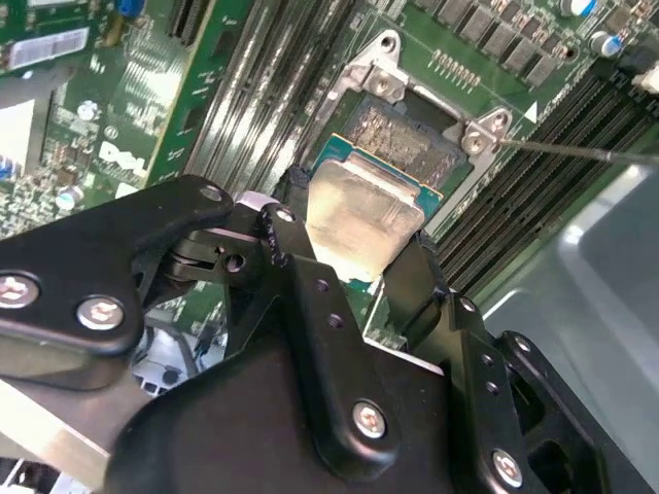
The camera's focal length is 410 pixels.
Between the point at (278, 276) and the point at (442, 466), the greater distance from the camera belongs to the point at (278, 276).
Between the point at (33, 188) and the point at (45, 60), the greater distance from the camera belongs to the point at (33, 188).
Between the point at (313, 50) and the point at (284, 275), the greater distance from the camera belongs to the point at (313, 50).
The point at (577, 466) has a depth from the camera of 3 inches.
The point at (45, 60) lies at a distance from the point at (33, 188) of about 4 inches.
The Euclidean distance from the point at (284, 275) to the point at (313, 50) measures 4 inches.
